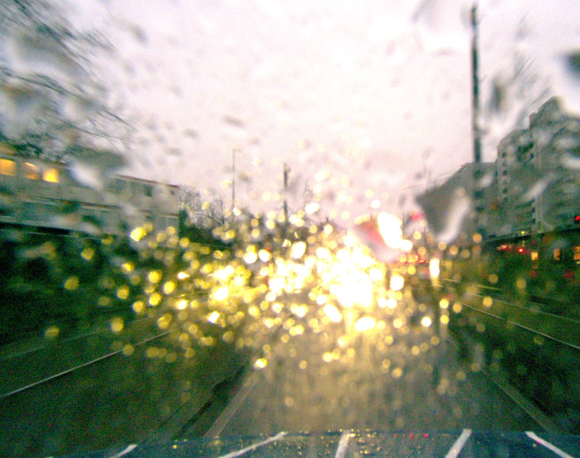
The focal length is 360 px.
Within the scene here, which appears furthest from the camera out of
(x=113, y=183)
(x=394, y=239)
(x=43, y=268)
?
(x=394, y=239)

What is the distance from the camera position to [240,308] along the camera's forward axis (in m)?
8.20

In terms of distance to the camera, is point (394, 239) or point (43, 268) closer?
point (43, 268)

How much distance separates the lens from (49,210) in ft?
95.6

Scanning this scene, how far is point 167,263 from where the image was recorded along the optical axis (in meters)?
5.73

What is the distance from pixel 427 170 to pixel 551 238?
56.0 metres

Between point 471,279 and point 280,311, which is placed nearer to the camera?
point 471,279

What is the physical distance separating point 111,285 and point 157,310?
14.0 metres

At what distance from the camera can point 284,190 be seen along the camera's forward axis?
15.8 metres

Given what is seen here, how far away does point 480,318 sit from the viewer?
19.8 ft

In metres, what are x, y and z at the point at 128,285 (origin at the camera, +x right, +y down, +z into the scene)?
(-7.89, 2.93, 19.50)

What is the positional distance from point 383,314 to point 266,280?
379 centimetres

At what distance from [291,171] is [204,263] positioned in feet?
30.8

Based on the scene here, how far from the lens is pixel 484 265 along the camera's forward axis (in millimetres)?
6284

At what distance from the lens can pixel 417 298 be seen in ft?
34.5

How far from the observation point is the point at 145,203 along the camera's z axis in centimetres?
3487

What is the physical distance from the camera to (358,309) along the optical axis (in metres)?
9.49

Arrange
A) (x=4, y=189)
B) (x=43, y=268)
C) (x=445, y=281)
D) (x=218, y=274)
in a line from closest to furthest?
1. (x=218, y=274)
2. (x=445, y=281)
3. (x=43, y=268)
4. (x=4, y=189)

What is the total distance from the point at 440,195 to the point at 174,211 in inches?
1067

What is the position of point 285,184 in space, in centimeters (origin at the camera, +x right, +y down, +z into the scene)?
(-5, -190, 1577)

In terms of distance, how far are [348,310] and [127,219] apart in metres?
28.1

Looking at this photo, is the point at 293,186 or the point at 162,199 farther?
the point at 162,199

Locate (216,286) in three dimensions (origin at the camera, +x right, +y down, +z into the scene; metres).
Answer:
(-1.42, 1.18, 7.60)
